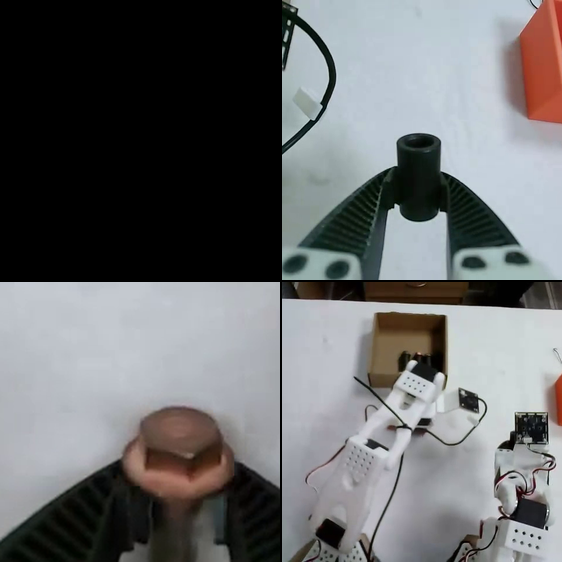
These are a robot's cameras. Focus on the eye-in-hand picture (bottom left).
the copper bolt located at <179, 455> depth (from camera): 12 cm
estimated depth of the spot at pixel <233, 379>: 12 cm
the spot at pixel <84, 413> distance from lens: 12 cm
the spot at pixel <34, 437> depth value: 13 cm
the spot at pixel <249, 461> distance to camera: 13 cm
